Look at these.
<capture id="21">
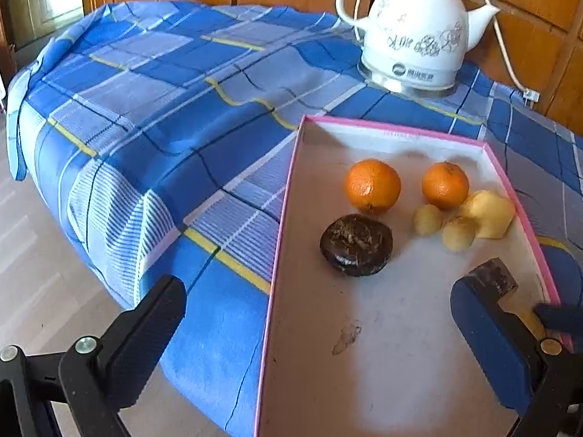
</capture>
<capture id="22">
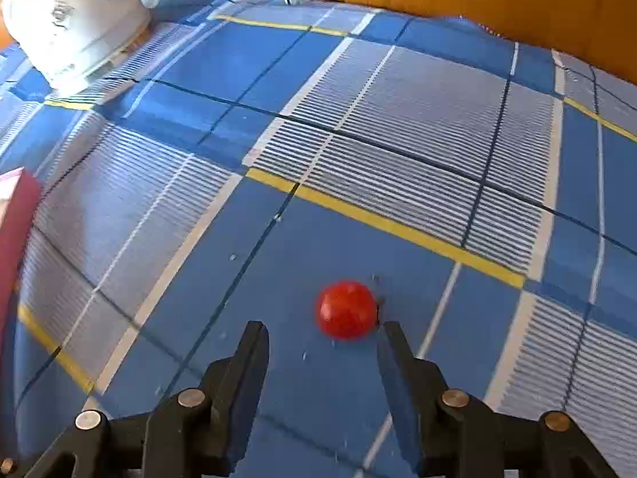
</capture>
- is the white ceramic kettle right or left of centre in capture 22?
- left
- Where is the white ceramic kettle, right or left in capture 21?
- right
